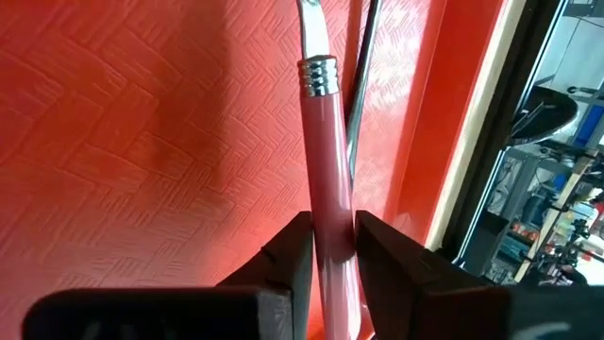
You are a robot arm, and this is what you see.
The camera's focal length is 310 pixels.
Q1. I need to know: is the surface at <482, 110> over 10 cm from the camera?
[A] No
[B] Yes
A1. [B]

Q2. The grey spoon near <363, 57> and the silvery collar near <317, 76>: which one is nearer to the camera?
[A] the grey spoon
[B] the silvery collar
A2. [B]

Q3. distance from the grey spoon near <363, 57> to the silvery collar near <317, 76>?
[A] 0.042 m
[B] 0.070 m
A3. [A]

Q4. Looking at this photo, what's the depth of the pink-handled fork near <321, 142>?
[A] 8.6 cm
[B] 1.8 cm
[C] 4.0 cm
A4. [A]

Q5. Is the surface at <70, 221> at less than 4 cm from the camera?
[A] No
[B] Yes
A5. [A]

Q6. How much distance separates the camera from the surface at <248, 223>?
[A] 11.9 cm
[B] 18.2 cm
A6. [A]

